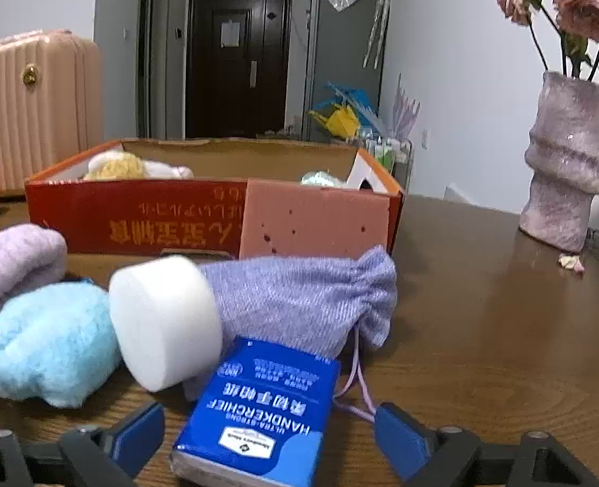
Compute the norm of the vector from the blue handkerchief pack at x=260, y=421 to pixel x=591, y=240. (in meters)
0.624 meters
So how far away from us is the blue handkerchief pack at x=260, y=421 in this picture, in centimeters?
14.1 centimeters
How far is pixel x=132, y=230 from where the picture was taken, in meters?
0.312 meters
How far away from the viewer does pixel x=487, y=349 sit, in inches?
9.6 inches
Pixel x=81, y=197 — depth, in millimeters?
297 millimeters
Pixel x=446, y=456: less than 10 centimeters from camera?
yes
